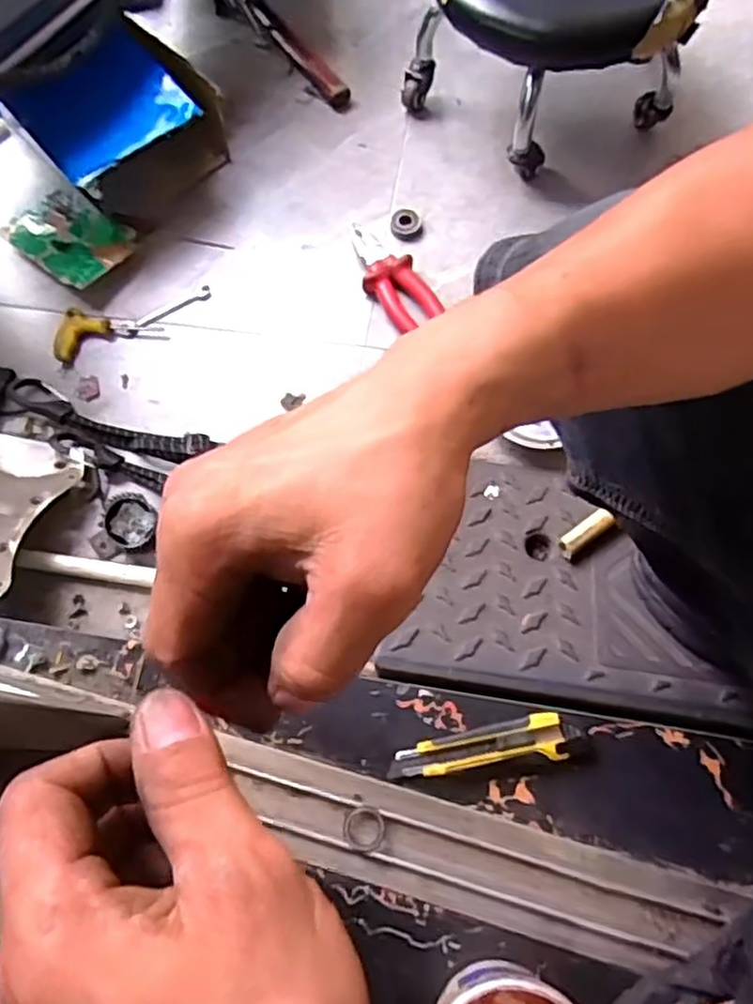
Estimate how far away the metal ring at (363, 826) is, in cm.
59.7
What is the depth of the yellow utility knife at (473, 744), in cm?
61.4
